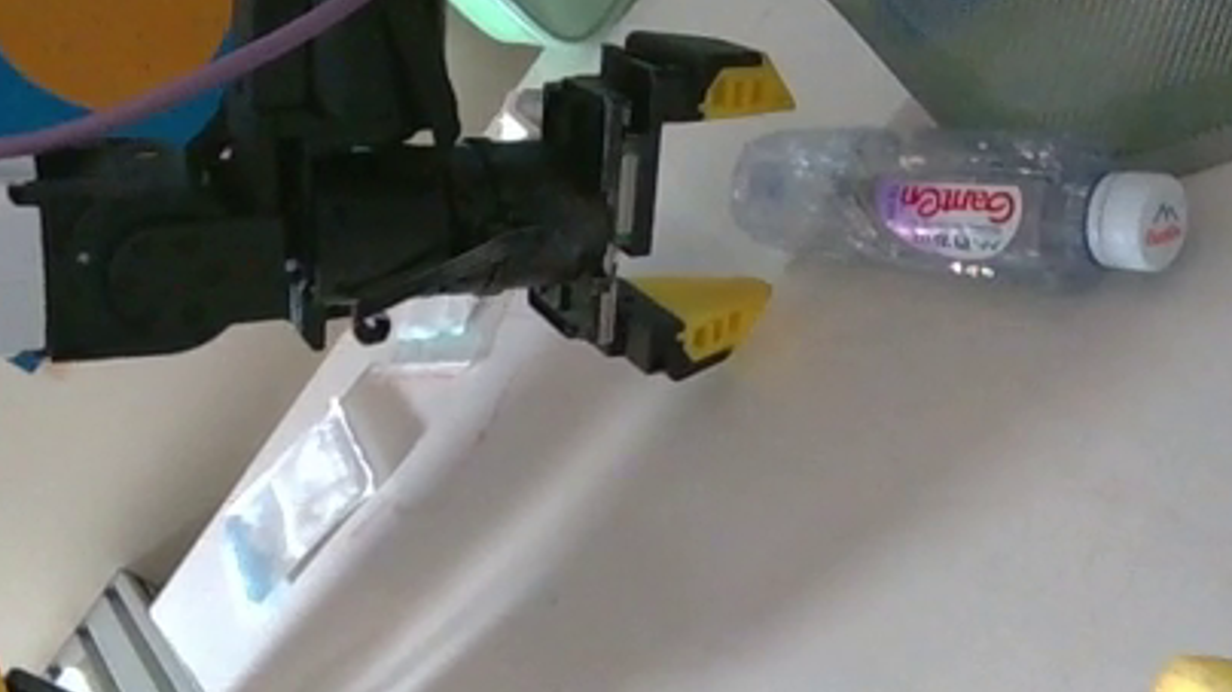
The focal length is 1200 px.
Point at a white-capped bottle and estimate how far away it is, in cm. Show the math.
Location: (1029, 208)
Endpoints: (952, 272), (970, 136)
Span in the image = sqrt((970 - 952)^2 + (272 - 136)^2) = 137 px
True span: about 5.0 cm
Distance from the camera = focal length * true span / span in the image = 1200 * 5.0 / 137 = 43.8 cm
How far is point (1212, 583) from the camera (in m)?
0.337
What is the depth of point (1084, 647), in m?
0.351
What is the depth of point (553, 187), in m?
0.436
